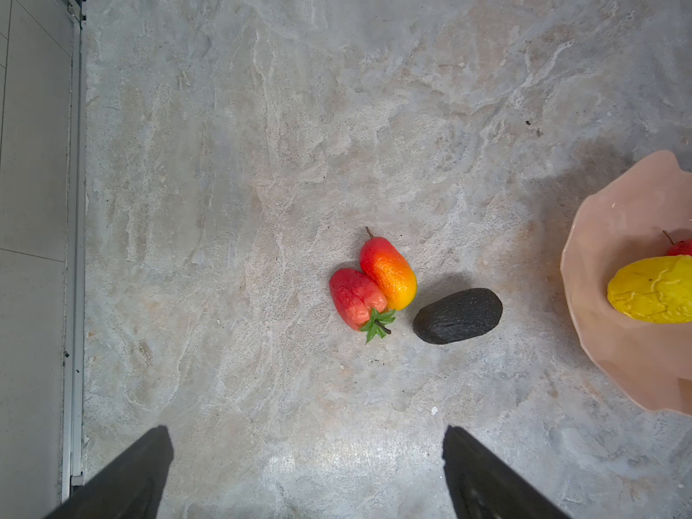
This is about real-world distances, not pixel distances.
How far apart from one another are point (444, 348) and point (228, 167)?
33.4 centimetres

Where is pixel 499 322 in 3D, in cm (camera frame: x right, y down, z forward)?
(17.5, 6.9, 36.1)

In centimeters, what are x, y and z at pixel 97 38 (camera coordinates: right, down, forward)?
(-34.9, -29.1, 37.4)

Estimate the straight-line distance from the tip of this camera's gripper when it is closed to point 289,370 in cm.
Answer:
25.6

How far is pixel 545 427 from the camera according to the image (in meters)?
0.349

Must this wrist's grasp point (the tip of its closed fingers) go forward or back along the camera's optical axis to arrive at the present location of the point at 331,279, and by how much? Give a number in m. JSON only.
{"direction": "forward", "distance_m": 0.261}

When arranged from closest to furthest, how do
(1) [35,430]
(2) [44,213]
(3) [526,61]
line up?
(1) [35,430], (2) [44,213], (3) [526,61]

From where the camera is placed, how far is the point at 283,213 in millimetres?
354

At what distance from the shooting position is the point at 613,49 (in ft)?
1.390

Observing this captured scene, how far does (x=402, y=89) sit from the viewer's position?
390 mm

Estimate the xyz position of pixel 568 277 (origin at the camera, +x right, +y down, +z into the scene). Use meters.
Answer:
(0.249, 0.020, 0.364)

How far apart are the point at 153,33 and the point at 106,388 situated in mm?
447

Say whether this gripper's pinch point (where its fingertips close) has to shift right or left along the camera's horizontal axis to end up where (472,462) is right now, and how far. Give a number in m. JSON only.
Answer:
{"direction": "right", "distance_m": 0.046}

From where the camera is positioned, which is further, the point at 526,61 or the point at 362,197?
the point at 526,61

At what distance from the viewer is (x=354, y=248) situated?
1.190 ft

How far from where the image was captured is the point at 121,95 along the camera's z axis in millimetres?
362

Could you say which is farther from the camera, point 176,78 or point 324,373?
point 176,78

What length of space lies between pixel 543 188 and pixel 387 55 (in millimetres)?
250

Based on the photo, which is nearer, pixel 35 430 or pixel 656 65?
pixel 35 430

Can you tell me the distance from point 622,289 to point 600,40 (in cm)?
30.1

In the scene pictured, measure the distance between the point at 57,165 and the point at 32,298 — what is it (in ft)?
0.567

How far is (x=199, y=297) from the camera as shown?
0.341m

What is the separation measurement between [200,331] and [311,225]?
18.2 centimetres

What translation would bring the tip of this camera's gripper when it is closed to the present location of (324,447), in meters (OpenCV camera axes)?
(-0.013, 0.146, 0.231)

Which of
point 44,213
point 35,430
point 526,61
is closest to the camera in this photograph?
point 35,430

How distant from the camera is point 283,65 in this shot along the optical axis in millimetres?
382

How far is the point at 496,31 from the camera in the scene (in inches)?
16.26
